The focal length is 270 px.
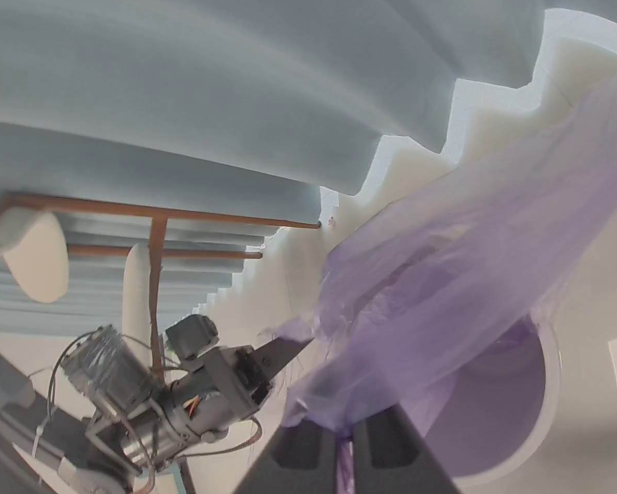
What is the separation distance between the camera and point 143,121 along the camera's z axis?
28.9 cm

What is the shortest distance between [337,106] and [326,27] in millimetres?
151

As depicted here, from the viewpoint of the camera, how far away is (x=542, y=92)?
27.7 cm

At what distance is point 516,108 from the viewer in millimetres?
313

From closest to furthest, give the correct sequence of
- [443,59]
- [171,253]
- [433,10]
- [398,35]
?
1. [433,10]
2. [398,35]
3. [443,59]
4. [171,253]

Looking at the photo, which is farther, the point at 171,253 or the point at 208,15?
the point at 171,253

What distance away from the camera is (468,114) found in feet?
1.25

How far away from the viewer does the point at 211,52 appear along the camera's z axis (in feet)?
0.90

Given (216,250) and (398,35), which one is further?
(216,250)

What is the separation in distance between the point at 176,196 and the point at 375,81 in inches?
15.02

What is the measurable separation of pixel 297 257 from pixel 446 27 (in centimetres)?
64.0

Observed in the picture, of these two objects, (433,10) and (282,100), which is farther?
(282,100)

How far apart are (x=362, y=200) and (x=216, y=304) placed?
1.04m

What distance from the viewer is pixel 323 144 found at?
1.458 feet

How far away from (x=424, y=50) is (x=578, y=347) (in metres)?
0.47

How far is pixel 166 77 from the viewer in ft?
0.91

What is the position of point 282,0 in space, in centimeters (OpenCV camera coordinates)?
(-3.1, -21.5, 18.2)

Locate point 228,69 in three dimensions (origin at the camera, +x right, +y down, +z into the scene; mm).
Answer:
(-112, -227, 304)

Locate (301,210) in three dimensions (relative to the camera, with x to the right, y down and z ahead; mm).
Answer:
(-17, -84, 623)

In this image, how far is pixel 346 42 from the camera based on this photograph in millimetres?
229

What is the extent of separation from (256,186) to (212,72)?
0.26m

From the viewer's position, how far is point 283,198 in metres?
0.59

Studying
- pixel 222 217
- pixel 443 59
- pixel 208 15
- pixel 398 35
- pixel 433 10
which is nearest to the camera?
pixel 208 15
